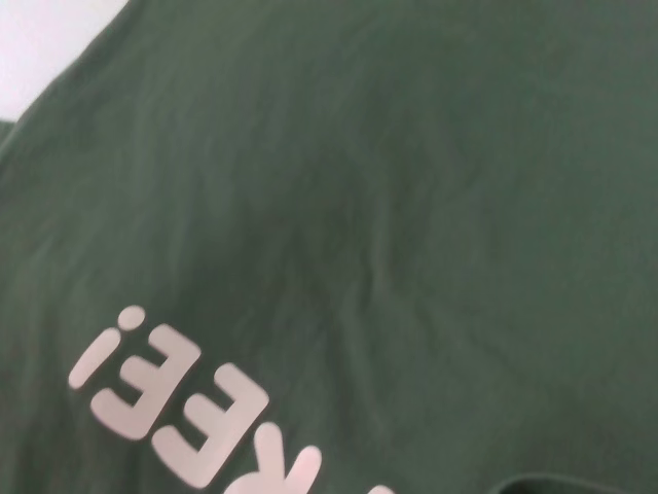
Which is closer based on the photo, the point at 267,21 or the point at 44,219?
the point at 44,219

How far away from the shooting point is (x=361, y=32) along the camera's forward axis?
0.417 meters

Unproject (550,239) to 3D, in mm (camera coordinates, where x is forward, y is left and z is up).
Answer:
(323, -111, 5)

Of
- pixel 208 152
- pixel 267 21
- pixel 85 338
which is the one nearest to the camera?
pixel 85 338

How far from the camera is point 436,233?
335 mm

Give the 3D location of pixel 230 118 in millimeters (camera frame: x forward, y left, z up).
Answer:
(396, 66, 83)

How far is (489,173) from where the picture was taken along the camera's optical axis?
34.8cm

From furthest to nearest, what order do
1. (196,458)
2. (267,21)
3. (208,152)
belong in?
(267,21)
(208,152)
(196,458)

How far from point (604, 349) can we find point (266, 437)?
0.162m

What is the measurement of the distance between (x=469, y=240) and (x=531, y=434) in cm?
10.2

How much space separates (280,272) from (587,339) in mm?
157

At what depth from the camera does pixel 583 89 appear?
367mm

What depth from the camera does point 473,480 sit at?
272 mm

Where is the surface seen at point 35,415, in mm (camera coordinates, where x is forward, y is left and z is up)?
(318, 152, -84)

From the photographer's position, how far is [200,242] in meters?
0.354

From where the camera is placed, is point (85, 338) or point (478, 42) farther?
point (478, 42)

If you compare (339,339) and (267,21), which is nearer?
(339,339)

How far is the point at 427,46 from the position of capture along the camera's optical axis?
40.2cm

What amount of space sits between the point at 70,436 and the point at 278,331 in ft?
0.371

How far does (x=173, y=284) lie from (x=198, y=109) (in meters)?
0.126

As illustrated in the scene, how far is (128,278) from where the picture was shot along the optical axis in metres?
0.348

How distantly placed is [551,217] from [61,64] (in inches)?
13.65

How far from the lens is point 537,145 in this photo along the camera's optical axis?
35.3 centimetres
